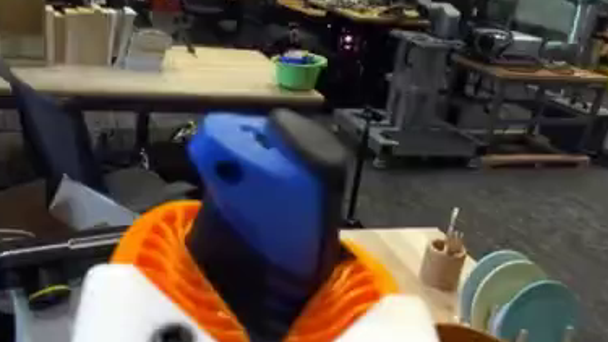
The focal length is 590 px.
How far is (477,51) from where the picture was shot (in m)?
4.756

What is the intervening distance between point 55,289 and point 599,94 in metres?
5.400

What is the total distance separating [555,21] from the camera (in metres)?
6.214

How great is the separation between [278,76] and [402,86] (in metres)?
2.264

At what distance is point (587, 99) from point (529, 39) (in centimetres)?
117.4

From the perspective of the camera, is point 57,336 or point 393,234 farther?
point 393,234

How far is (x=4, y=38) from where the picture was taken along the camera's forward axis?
2269 mm

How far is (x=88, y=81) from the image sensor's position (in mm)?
2184

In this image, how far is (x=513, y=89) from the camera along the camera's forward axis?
5.438 metres

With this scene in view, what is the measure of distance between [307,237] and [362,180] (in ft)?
12.459

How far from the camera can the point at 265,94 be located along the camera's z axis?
91.07 inches

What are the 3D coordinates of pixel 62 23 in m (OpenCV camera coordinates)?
(-0.955, -0.585, 2.289)

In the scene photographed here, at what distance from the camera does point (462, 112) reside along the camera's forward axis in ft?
17.259

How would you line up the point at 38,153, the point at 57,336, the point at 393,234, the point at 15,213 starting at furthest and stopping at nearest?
the point at 38,153 > the point at 15,213 > the point at 393,234 > the point at 57,336

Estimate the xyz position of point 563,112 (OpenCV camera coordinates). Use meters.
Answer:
(2.192, -0.494, 5.245)

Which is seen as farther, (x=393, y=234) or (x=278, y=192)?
(x=393, y=234)

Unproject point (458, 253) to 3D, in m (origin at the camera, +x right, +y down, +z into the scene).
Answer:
(0.227, 0.123, 0.899)

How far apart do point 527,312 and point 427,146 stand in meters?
3.792

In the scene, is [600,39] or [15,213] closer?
[15,213]

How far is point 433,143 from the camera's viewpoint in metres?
4.531

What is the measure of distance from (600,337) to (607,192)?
6.878 ft

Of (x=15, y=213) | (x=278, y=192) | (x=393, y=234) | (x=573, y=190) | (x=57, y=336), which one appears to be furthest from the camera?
(x=573, y=190)

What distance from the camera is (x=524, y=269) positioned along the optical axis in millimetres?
756
